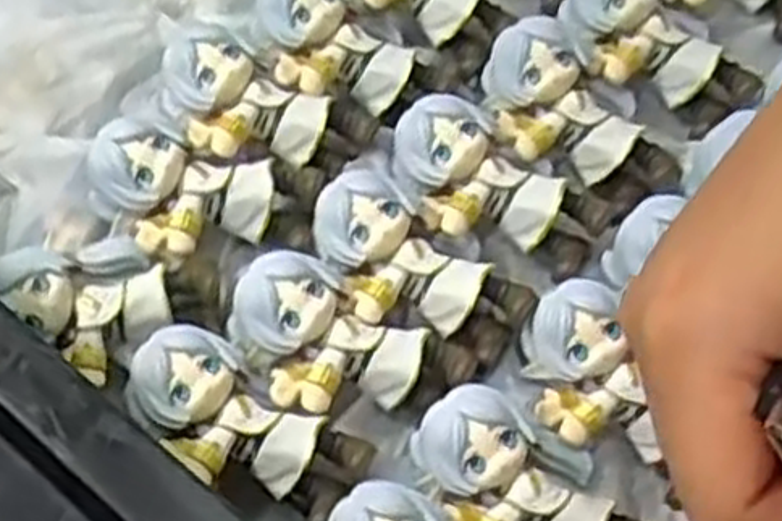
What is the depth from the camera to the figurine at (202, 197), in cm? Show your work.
Edges: (85, 170), (309, 230)
Real span across the view ≈ 6.3 cm
Span in the image = sqrt((309 - 85)^2 + (230 - 170)^2) = 232 px
Focal length ≈ 1170 px
Distance from the camera = focal length * real span / span in the image = 1170 * 6.3 / 232 = 31.8 cm
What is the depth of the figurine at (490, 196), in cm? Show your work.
Edges: (396, 122), (579, 269)
Real span across the view ≈ 6.4 cm
Span in the image = sqrt((579 - 396)^2 + (269 - 122)^2) = 235 px
Distance from the camera = focal length * real span / span in the image = 1170 * 6.4 / 235 = 31.9 cm
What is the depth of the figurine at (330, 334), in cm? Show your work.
Edges: (234, 285), (429, 402)
Real span across the view ≈ 5.8 cm
Span in the image = sqrt((429 - 234)^2 + (402 - 285)^2) = 227 px
Distance from the camera = focal length * real span / span in the image = 1170 * 5.8 / 227 = 29.9 cm
